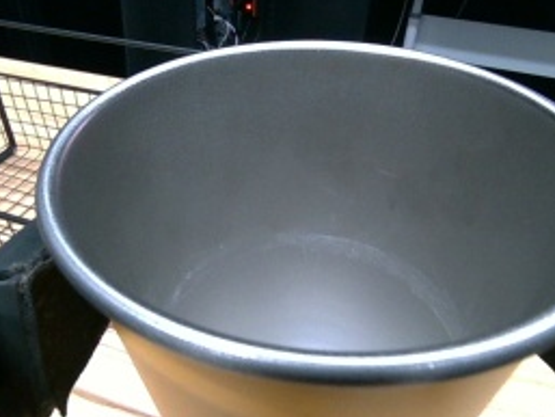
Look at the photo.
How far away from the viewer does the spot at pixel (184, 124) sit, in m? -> approx. 0.100 m
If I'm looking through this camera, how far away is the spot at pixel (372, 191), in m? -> approx. 0.124 m
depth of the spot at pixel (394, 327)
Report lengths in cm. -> approx. 11.7 cm
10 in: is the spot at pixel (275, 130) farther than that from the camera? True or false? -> false
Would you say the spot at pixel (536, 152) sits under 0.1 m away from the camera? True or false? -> true
